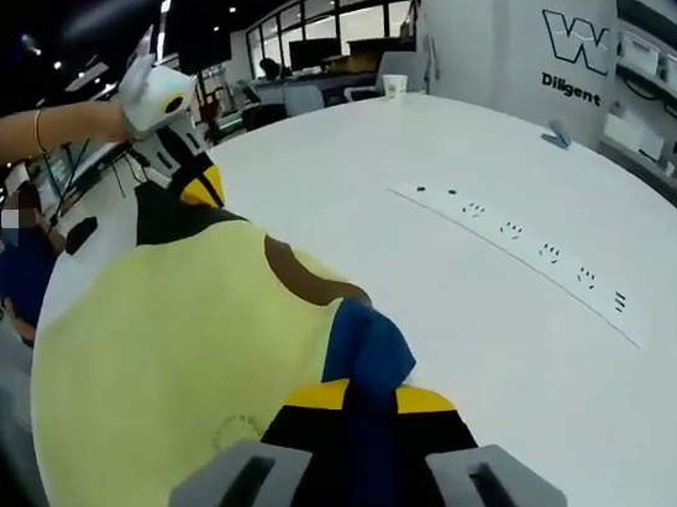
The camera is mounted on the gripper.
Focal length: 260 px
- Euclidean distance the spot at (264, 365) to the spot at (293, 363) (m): 0.017
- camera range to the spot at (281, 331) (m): 0.148
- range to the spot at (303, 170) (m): 0.333
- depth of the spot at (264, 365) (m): 0.134
